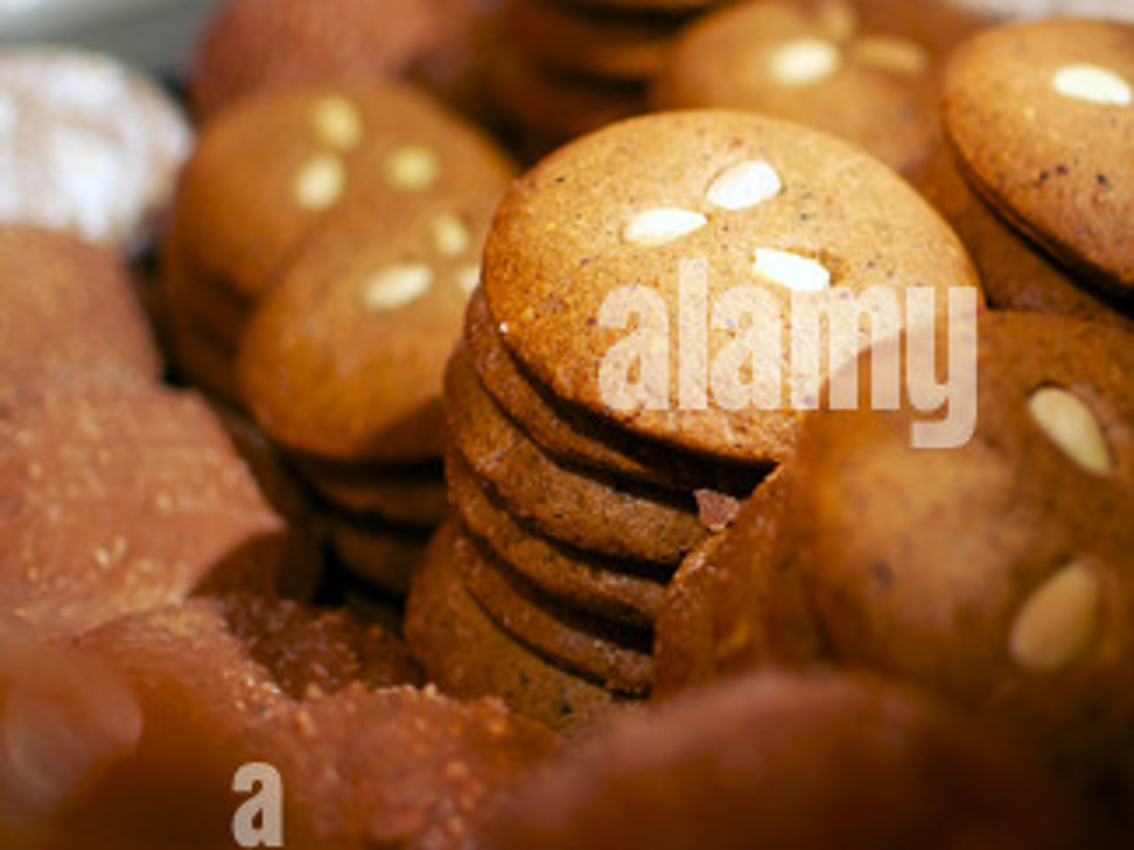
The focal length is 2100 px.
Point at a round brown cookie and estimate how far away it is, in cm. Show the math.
Pixel: (813, 785)
Opposite edges: (498, 813), (1086, 799)
Apparent size = √((1086 - 498)² + (813 - 799)²) = 588 px
Actual size ≈ 7.6 cm
Depth = focal length · actual size / apparent size = 2100 · 7.6 / 588 = 27.1 cm
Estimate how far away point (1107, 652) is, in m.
0.300
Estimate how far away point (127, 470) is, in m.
0.437
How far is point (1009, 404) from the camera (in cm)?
31.6
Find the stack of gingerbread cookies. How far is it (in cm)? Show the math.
Pixel: (638, 386)
Opposite edges: (456, 687), (792, 127)
Apparent size = √((792 - 456)² + (687 - 127)²) = 653 px
Actual size ≈ 11.2 cm
Depth = focal length · actual size / apparent size = 2100 · 11.2 / 653 = 36.0 cm
